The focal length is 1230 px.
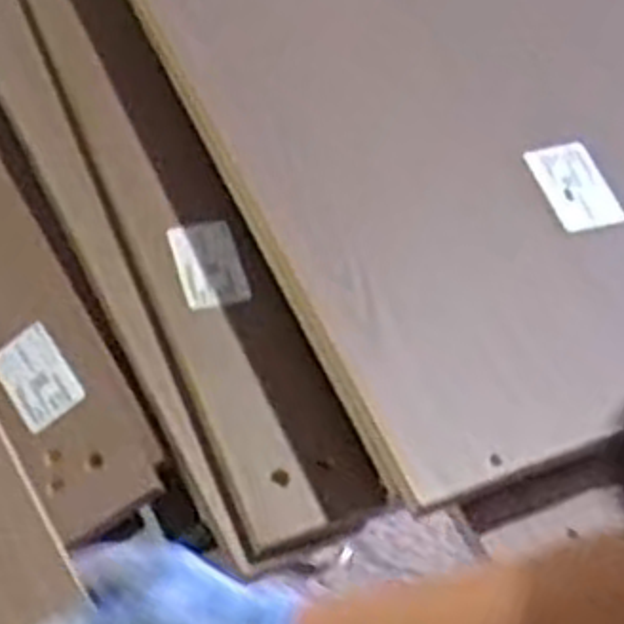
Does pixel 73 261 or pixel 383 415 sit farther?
pixel 73 261

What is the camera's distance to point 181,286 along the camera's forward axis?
0.722 metres

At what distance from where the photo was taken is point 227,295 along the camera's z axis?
722mm

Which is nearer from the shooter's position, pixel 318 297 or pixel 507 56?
pixel 318 297

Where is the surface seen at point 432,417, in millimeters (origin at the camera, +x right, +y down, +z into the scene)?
(60, 52, 633)

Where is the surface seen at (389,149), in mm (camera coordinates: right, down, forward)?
(44, -93, 704)

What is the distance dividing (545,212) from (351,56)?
0.471 ft

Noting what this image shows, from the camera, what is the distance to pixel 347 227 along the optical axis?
26.52 inches

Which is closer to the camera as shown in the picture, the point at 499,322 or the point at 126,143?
the point at 499,322

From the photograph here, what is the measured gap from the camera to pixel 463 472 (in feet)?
2.043

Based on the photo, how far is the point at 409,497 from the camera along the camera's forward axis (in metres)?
0.624

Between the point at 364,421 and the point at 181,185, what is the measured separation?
0.198 metres

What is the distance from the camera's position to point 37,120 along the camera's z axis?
30.55 inches

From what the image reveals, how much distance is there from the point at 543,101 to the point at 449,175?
0.084 meters

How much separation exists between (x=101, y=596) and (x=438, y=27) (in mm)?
388

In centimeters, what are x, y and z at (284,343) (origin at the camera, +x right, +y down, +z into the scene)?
(-1.6, 1.8, 71.2)

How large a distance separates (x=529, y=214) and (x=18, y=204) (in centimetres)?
31.9

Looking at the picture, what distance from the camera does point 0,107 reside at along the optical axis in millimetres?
807

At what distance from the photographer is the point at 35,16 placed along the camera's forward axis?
81.5 cm

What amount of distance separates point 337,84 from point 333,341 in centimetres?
16.1

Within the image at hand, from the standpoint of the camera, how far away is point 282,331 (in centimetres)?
71.5
